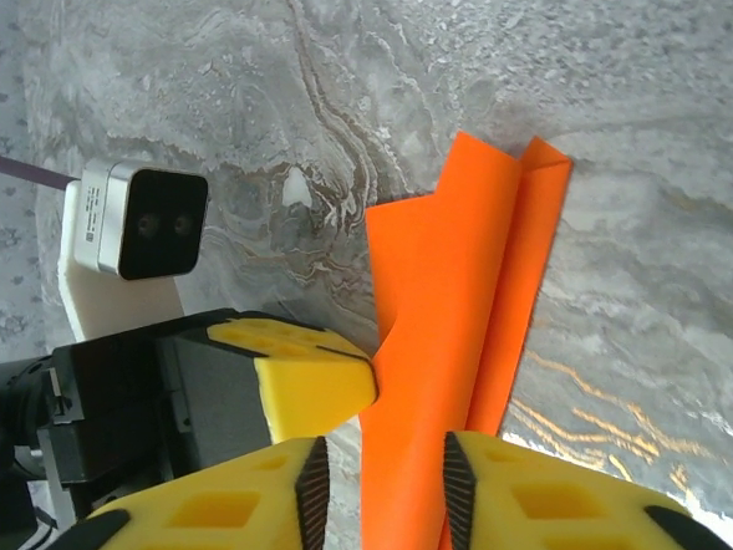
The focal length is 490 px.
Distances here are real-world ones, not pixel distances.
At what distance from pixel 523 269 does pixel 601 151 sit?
0.125ft

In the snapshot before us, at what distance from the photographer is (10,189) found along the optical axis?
2.047 ft

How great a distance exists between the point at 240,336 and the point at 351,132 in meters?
0.089

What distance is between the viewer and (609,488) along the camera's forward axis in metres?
0.067

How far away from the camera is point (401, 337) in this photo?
163 millimetres

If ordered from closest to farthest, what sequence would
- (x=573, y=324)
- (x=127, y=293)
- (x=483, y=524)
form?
(x=483, y=524) → (x=573, y=324) → (x=127, y=293)

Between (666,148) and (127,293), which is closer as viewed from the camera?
(666,148)

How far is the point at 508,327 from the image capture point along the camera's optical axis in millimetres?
146

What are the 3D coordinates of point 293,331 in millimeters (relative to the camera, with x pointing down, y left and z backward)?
(23, 29, -196)

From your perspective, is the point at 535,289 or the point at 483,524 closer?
the point at 483,524

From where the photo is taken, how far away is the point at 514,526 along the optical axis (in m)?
0.059

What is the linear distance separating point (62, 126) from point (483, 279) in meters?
0.495

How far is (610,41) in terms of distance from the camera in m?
0.120

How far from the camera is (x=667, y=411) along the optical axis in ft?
0.388

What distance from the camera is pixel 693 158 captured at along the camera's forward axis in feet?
0.358

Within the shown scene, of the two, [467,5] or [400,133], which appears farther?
[400,133]

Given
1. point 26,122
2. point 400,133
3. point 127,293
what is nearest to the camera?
point 400,133

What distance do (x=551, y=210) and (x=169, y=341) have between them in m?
0.134

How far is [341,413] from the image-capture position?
0.166m

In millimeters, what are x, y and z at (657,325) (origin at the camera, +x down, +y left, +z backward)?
(13, -72, -118)

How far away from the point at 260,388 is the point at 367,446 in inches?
1.94

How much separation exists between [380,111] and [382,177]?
2.4 centimetres

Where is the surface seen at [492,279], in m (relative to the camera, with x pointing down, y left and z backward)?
(0.001, -0.036, -0.140)
